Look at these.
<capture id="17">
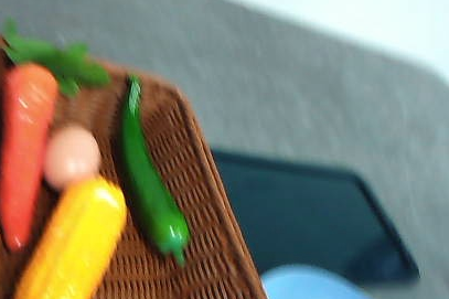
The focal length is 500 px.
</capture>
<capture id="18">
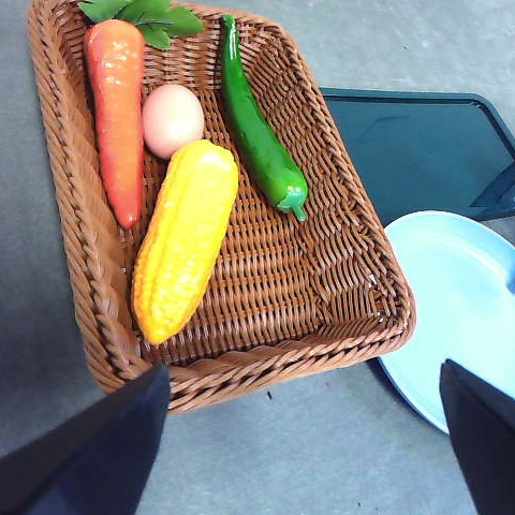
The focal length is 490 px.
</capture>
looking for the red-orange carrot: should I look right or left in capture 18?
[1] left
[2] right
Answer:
[1]
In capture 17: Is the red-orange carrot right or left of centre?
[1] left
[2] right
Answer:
[1]
